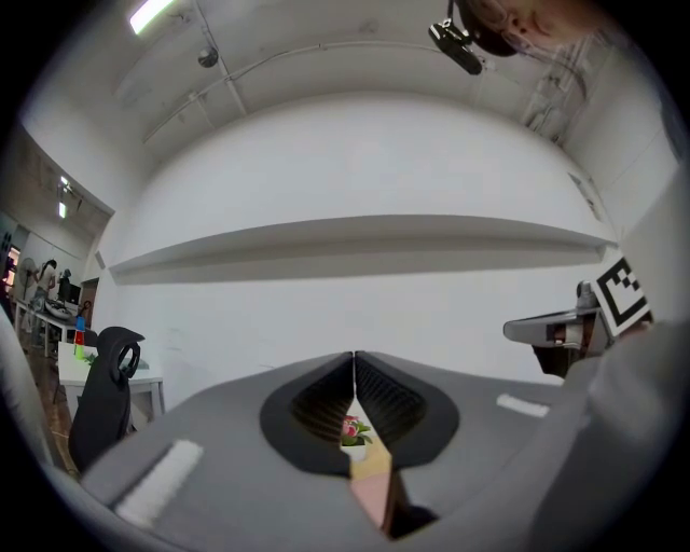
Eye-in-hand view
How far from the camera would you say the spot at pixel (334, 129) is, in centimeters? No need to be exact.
75 centimeters
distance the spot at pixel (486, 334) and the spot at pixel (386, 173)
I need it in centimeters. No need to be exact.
74 centimeters
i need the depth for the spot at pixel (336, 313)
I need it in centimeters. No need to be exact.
57 centimeters
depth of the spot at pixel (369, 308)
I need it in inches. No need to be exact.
22 inches
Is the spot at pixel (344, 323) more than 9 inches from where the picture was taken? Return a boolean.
True
